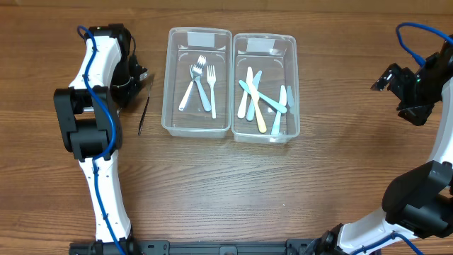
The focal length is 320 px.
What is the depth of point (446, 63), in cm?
54.2
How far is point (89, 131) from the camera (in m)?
0.587
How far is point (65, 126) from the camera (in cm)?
57.5
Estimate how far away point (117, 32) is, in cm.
70.9
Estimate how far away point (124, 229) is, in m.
0.676
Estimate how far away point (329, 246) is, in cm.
71.7
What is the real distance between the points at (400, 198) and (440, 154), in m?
0.086
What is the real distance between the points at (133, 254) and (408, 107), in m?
0.673
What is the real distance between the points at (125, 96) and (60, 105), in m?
0.295
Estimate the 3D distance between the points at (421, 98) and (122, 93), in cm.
70.1
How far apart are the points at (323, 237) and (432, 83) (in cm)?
40.0
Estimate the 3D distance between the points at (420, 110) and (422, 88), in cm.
7.7
